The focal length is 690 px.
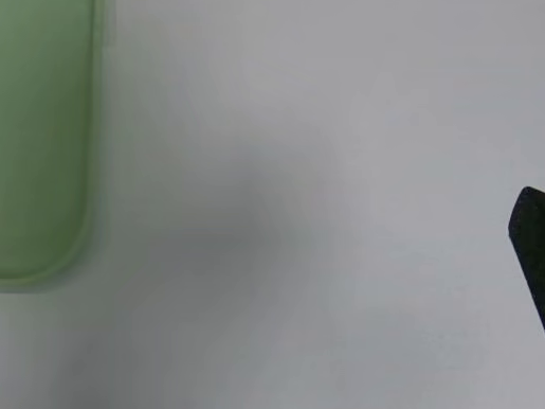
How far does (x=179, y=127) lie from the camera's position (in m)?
0.298

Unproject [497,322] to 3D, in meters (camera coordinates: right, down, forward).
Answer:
(0.089, 0.048, 0.285)

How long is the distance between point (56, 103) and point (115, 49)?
1.41 inches

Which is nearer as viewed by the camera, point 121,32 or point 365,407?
point 365,407

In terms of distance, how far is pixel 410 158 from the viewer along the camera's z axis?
296 mm

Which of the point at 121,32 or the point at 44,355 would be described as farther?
the point at 121,32

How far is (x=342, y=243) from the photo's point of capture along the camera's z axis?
290mm

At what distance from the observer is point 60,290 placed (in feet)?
0.939

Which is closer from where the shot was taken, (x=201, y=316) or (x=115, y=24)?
(x=201, y=316)

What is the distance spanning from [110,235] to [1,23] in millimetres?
111

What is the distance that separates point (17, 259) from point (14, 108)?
6.8cm

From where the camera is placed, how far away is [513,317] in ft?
0.937

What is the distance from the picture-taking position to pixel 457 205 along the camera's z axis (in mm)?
293

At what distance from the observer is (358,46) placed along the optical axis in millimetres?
304

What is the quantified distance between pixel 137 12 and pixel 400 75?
0.118 m

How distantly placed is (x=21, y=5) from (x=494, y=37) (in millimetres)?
207

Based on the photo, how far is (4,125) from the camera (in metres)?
0.297

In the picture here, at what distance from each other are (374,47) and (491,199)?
81 mm

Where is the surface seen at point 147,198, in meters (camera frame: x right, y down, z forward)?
(-0.054, -0.002, 0.293)

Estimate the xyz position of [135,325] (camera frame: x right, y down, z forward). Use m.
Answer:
(-0.058, 0.051, 0.284)

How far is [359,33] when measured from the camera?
0.305 m
